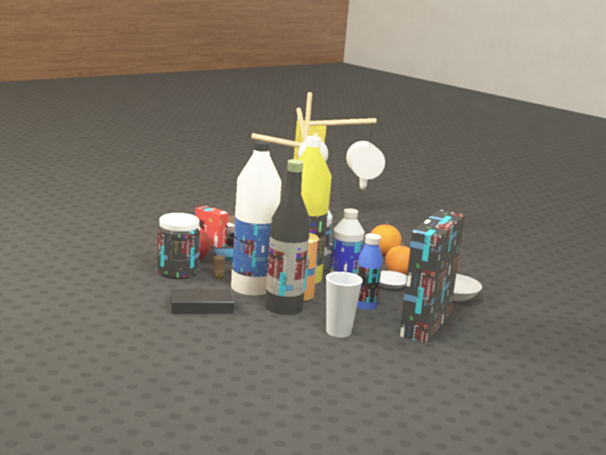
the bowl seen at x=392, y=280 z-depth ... 2.0 metres
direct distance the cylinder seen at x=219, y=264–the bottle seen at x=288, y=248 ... 0.3 metres
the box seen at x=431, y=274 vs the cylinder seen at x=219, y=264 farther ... The cylinder
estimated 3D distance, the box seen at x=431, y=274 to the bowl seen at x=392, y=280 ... 0.3 metres
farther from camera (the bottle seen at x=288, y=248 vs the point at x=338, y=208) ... The point at x=338, y=208
